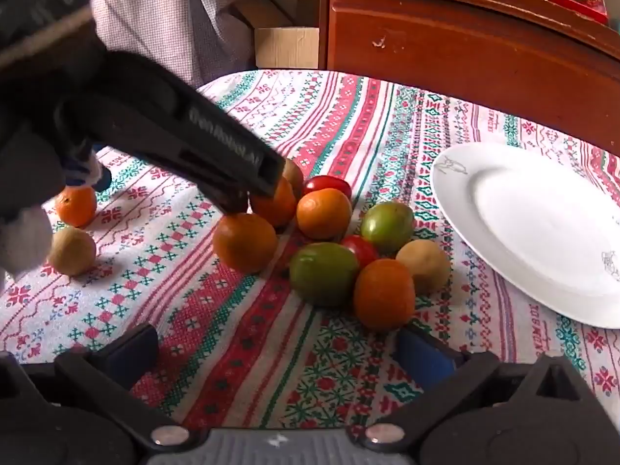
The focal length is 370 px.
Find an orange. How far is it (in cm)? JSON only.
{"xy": [384, 294], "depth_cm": 14.4}
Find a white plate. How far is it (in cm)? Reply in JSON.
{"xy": [541, 225], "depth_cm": 21.1}
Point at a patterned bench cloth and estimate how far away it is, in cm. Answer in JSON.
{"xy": [250, 356], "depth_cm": 14.8}
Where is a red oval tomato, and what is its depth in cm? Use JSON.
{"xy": [361, 247], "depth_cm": 18.0}
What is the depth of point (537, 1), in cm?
23.7
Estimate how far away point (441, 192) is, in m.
0.220
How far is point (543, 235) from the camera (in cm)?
20.3
